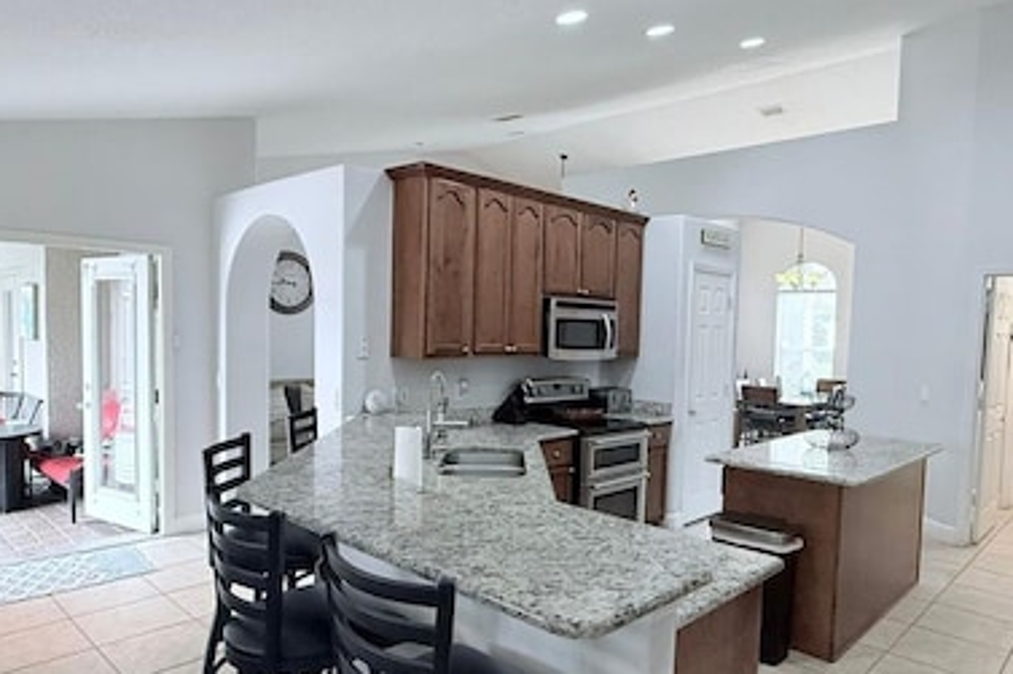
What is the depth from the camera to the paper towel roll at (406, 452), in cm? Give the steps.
Edges: (410, 425), (407, 486)
True span across the line of sight ≈ 20.1 cm
Span in pixels = √((410 − 407)² + (486 − 425)²) = 61 px
Focal length ≈ 720 px
Distance from the camera = focal length × true span ÷ span in pixels = 720 × 20.1 ÷ 61 = 237.2 cm
